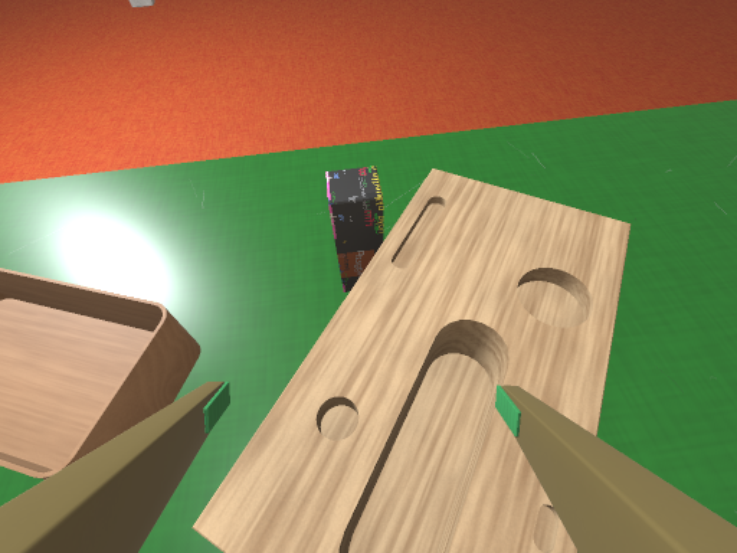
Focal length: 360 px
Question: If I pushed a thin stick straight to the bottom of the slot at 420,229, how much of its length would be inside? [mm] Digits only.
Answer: 6

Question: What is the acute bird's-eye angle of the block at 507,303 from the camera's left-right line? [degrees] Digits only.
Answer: 62

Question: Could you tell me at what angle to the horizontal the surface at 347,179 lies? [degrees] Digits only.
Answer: 0

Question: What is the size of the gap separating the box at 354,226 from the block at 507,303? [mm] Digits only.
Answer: 6

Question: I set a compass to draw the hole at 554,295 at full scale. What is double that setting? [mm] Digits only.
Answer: 34

